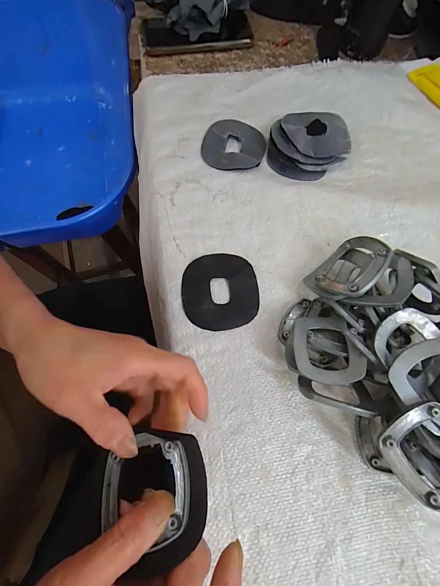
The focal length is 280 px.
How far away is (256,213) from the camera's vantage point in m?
0.329

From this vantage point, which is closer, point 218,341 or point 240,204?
point 218,341

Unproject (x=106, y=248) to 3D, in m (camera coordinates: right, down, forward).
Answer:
(-0.463, -0.181, 1.161)

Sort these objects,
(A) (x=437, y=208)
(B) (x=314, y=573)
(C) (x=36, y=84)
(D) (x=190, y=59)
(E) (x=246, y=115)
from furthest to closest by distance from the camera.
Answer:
1. (C) (x=36, y=84)
2. (D) (x=190, y=59)
3. (E) (x=246, y=115)
4. (A) (x=437, y=208)
5. (B) (x=314, y=573)

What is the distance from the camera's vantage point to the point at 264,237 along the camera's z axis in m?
0.319

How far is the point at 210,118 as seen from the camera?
0.377 metres

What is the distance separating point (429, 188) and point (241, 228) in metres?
0.232

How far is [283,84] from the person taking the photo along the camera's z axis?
0.411m

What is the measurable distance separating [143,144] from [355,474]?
17.15 inches

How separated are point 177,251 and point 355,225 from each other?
20.3 cm

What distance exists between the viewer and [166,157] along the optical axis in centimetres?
35.4

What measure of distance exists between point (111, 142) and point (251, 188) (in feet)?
1.745

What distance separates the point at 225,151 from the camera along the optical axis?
0.353 m

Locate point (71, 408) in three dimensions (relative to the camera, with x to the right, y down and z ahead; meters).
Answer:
(-0.089, 0.070, 0.170)

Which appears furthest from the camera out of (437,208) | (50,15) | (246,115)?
(50,15)

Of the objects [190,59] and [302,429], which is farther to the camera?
[190,59]

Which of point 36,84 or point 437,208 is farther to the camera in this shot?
point 36,84

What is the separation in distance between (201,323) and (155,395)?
0.256 ft

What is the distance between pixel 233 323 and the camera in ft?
0.915

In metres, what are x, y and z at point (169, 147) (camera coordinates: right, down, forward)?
(-0.064, -0.184, 0.357)

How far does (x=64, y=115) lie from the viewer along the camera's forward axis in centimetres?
74.2

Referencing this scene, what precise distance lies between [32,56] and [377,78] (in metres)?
0.776

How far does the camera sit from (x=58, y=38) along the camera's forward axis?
66.4 centimetres
